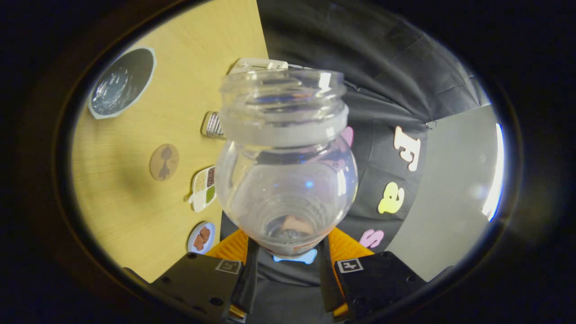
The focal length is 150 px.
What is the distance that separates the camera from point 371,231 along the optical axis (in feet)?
2.463

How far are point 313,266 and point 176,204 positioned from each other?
842mm

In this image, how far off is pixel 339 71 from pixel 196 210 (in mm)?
1112

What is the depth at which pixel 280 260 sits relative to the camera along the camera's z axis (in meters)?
0.705

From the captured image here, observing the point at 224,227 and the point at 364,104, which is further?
the point at 364,104

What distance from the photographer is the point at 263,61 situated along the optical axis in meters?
0.327

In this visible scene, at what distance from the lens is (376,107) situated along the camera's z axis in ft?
2.647

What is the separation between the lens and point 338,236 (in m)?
0.103

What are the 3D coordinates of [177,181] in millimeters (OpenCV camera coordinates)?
(-277, 39, 277)

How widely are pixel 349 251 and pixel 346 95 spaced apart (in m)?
1.001

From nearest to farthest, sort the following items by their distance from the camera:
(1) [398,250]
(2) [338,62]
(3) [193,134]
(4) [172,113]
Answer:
(4) [172,113]
(3) [193,134]
(2) [338,62]
(1) [398,250]

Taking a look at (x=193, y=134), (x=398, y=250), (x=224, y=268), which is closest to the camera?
(x=224, y=268)

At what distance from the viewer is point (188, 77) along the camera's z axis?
19.2 centimetres

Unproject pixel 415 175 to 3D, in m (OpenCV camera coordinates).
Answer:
(0.879, 0.067, 0.779)

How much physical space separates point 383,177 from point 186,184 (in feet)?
3.120

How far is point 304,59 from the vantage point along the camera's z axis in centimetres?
68.7

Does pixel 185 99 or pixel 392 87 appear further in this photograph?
pixel 392 87

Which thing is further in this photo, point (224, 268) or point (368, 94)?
point (368, 94)

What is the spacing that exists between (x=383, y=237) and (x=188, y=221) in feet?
3.555

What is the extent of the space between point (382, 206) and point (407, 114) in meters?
0.828

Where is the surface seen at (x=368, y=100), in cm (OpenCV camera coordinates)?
(52.6, -52.8, 80.9)

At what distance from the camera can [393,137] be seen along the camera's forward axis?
2.601ft

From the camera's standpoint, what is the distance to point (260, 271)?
700 mm
